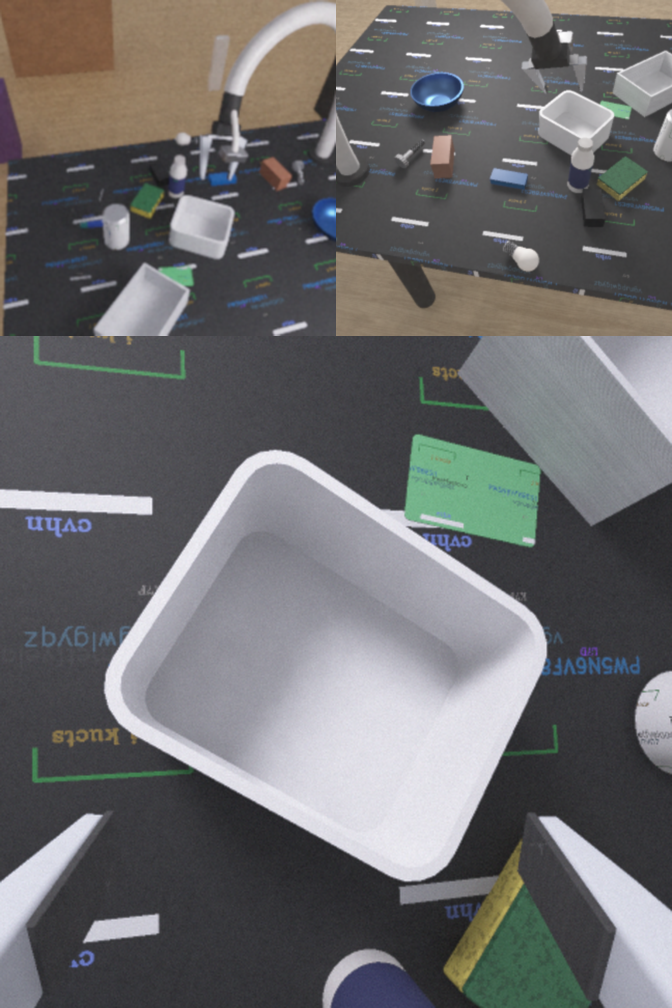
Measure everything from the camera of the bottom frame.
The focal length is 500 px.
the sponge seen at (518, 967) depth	255 millimeters
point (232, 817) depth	255 millimeters
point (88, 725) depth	243 millimeters
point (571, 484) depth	319 millimeters
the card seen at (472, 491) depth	311 millimeters
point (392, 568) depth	243 millimeters
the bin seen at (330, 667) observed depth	274 millimeters
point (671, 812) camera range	321 millimeters
